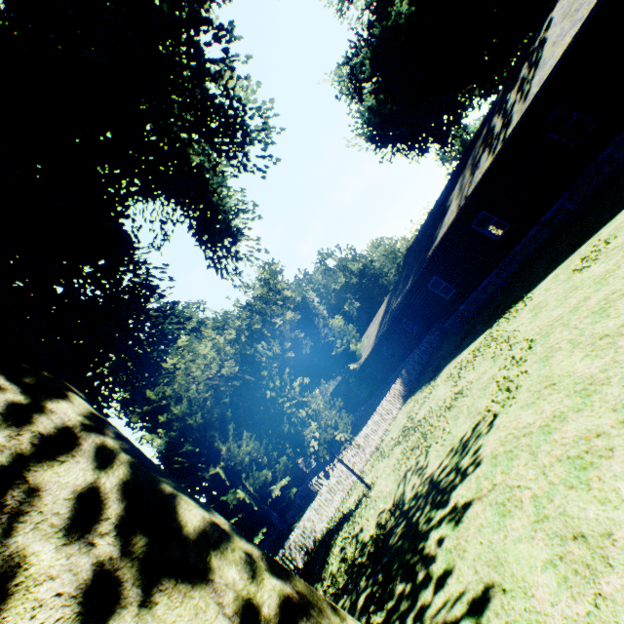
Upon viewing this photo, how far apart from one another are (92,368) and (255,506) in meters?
17.7

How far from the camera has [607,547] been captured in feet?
10.8

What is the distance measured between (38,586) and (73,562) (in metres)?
0.20

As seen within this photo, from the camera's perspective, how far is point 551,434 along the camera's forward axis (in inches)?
212

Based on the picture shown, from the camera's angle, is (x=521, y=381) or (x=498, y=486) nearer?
(x=498, y=486)

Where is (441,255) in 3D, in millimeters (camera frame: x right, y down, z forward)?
(8003, -3473, 19328)

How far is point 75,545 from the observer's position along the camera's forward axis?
235cm

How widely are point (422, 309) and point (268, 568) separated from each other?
70.4ft

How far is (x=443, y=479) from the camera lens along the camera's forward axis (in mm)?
8211

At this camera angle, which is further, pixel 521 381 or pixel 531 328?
pixel 531 328

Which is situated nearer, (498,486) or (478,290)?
(498,486)

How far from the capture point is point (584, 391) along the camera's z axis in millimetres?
5367

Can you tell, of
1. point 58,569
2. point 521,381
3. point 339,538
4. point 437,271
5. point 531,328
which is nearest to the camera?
point 58,569

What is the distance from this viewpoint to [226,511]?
27062 mm

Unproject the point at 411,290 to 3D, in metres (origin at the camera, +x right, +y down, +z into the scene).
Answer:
(7.07, -1.55, 22.08)

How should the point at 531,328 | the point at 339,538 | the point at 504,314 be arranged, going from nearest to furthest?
the point at 531,328
the point at 339,538
the point at 504,314

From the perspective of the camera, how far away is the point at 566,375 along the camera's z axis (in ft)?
20.2

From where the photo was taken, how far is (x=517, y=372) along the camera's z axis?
8398 mm

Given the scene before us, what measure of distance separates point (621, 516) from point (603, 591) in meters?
0.80

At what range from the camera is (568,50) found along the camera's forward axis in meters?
11.0

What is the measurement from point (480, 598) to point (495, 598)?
1.06 ft

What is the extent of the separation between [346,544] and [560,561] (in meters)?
10.0

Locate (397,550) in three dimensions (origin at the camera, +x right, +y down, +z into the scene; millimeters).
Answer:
(2147, 5999, 7852)
